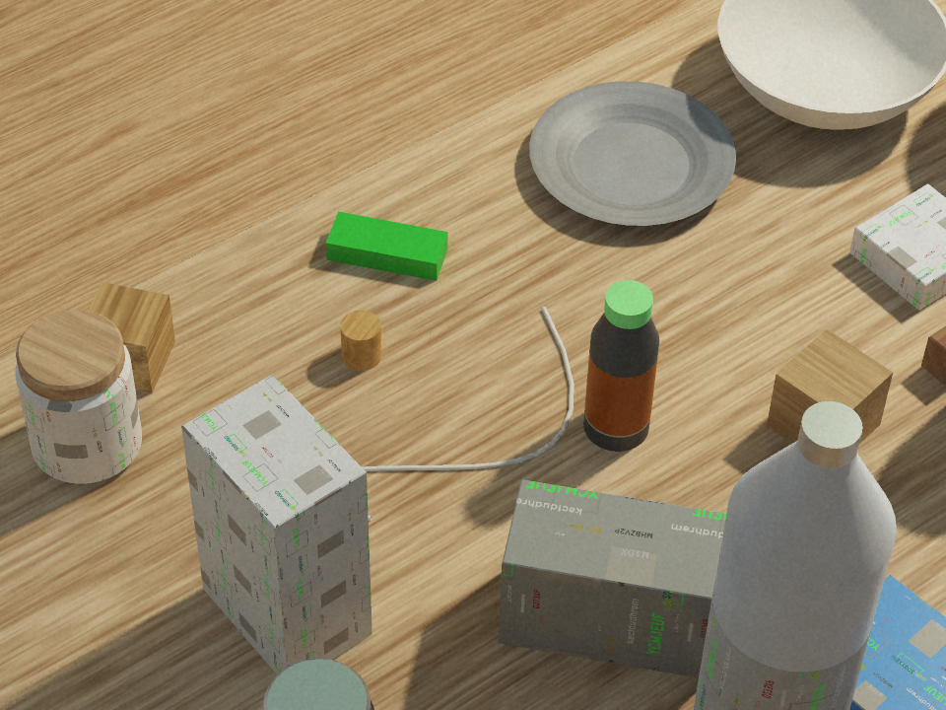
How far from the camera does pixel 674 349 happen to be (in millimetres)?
1545

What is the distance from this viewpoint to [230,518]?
129.3 centimetres

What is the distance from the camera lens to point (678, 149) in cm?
166.9

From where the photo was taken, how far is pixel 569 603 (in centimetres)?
133.8

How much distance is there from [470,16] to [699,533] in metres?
1.49

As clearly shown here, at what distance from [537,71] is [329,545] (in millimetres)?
1456

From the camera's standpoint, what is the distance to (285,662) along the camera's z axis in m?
1.34

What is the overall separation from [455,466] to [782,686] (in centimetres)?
33.8

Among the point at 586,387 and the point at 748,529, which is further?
the point at 586,387

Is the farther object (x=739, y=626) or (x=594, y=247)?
(x=594, y=247)

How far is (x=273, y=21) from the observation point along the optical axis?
2716mm

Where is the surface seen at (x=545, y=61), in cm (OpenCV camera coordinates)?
(8.7, -35.2, 267.6)

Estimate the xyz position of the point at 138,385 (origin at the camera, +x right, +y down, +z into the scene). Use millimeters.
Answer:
(-226, 20, 1509)

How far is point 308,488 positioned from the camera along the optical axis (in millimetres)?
1255

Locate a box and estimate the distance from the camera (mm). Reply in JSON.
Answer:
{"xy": [908, 246], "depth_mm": 1576}

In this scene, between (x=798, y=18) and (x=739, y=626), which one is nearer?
(x=739, y=626)

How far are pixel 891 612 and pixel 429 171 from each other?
0.51 metres

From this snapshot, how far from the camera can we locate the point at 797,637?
1.17 m
